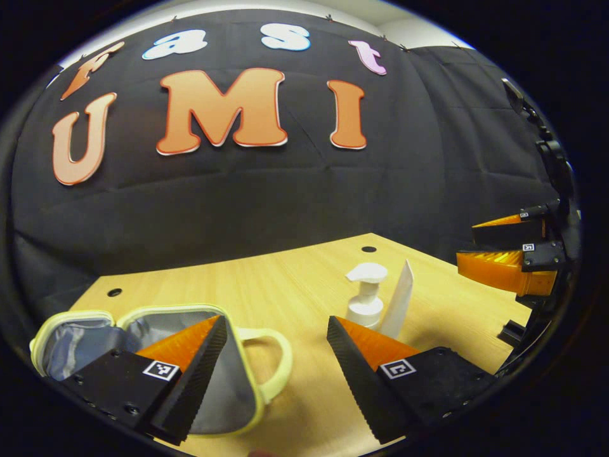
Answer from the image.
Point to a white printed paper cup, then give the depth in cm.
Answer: I can't tell, because I don't see any white printed paper cup.
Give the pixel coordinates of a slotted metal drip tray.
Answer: I don't see the slotted metal drip tray anywhere in the frame.
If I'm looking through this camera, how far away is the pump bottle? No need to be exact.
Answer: About 22 centimetres.
